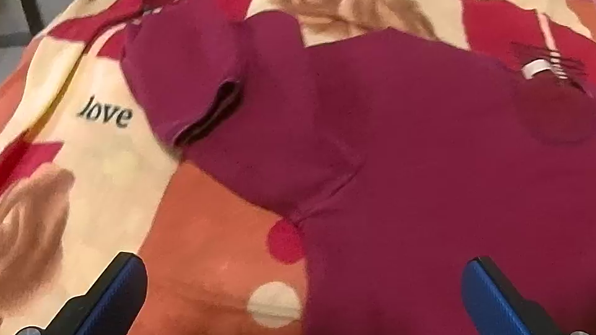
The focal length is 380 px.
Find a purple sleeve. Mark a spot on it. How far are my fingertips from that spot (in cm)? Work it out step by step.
Where the fingertips would meet: pixel (301, 255), depth ≈ 13.1 cm
Purple sleeve: pixel (227, 91), depth ≈ 23.5 cm
Forward = object depth - fingertip depth = 23.5 - 13.1 = 10.4 cm
Right of the fingertips ≈ -4.7 cm
Down from the fingertips ≈ -7.6 cm
Distance = sqrt(forward^2 + right^2 + down^2) = sqrt(10.4^2 + (-4.7)^2 + (-7.6)^2) = 13.7 cm
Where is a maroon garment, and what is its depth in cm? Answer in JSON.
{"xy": [412, 158], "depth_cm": 25.0}
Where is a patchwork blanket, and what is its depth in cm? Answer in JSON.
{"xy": [61, 178], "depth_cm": 23.0}
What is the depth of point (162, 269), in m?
0.211
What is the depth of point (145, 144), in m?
0.262
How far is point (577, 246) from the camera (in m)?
0.206
